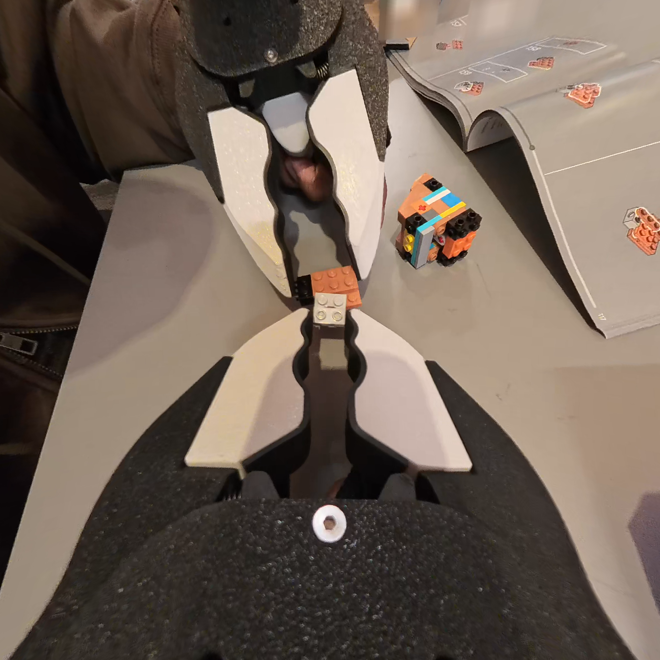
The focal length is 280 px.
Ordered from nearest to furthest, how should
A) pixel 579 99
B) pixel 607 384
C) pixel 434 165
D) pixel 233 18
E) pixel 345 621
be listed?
pixel 345 621
pixel 233 18
pixel 607 384
pixel 579 99
pixel 434 165

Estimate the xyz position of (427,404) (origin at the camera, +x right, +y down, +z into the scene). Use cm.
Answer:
(2.8, 2.1, 7.9)

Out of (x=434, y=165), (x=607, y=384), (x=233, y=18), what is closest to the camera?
(x=233, y=18)

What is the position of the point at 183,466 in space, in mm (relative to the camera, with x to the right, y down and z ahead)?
(-33, 31, 62)

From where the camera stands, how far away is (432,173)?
217 millimetres

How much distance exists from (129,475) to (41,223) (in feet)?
0.851

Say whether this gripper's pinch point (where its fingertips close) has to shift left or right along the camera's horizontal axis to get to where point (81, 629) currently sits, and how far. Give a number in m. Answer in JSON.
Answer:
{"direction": "left", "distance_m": 0.034}

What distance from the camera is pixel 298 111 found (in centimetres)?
14.7

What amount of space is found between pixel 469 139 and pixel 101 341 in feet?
1.028

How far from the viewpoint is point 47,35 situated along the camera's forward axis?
220 millimetres

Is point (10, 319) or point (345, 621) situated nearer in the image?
point (345, 621)

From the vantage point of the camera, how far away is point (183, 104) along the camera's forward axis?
0.131m

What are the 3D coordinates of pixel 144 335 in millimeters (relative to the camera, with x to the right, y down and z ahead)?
(-134, 4, 200)

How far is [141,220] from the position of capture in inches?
9.81

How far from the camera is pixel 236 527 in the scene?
0.049 m

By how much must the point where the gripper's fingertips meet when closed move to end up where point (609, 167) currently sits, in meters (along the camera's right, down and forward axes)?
(0.164, -0.086, 0.017)

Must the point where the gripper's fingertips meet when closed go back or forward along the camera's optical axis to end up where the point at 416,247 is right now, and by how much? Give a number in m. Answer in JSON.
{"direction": "forward", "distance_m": 0.026}

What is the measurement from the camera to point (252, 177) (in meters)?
0.134

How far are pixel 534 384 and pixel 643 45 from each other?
32.5 centimetres

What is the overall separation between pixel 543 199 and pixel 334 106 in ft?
0.426

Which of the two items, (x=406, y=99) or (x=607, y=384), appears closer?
(x=607, y=384)

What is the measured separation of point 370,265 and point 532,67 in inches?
9.10

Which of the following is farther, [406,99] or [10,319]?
[406,99]

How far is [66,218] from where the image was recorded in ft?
0.768

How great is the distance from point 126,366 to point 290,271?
0.139 m

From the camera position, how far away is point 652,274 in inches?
6.04

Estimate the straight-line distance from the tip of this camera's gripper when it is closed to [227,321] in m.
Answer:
0.087
